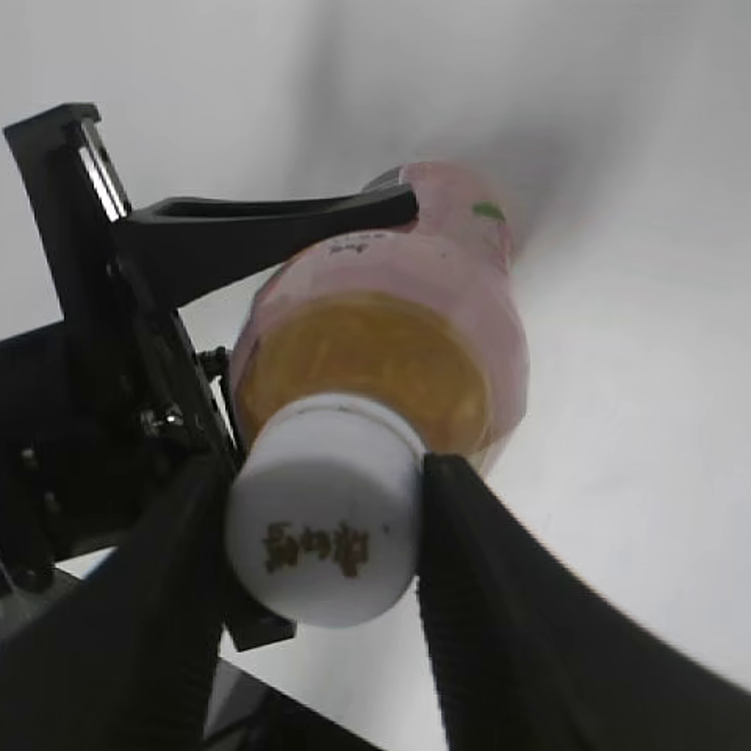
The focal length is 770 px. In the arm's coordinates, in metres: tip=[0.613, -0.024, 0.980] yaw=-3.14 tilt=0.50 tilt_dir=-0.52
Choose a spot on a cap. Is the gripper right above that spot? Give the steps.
Cap: pixel (324, 529)
Spot straight below the gripper: (328, 508)
Error right in the image: about 0.006 m
Error up in the image: about 0.003 m
Image right, in the arm's axes = (cos(yaw), sin(yaw)) = (cos(-3.14), sin(-3.14)) = (-1.000, -0.002)
Image up, in the arm's axes = (-sin(yaw), cos(yaw)) = (0.002, -1.000)
Move = error right * image right + error up * image up = 0.006 * (-1.000, -0.002) + 0.003 * (0.002, -1.000) = (-0.006, -0.003) m
New position = tip + move = (0.613, -0.024) + (-0.006, -0.003) = (0.607, -0.027) m
Distance to move = sqrt((-0.006)^2 + (-0.003)^2) = 0.007 m
Lined up (within 0.02 m)? 0.007 < 0.02, so yes
